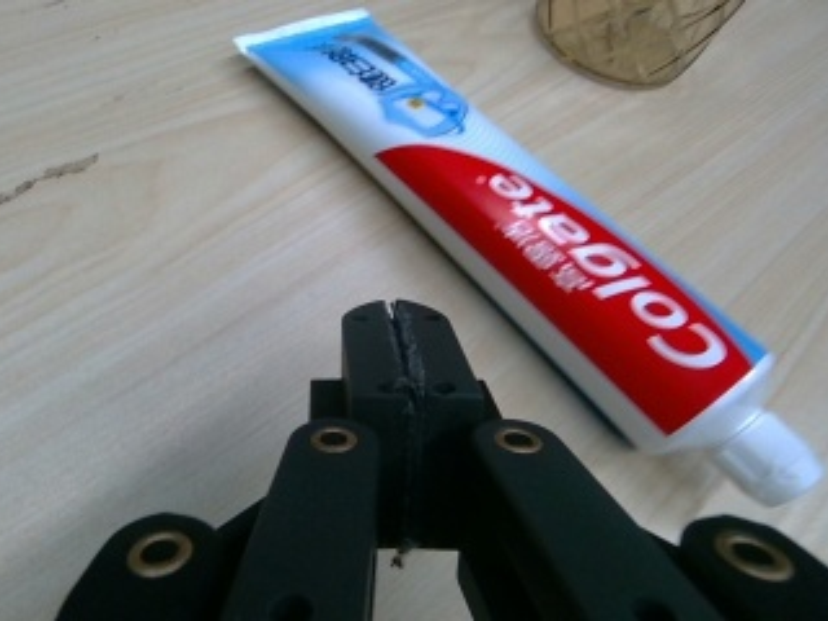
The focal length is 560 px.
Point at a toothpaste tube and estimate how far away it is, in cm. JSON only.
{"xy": [666, 366], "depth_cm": 13.1}
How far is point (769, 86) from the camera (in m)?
0.251
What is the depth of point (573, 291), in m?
0.142
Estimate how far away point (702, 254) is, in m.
0.192
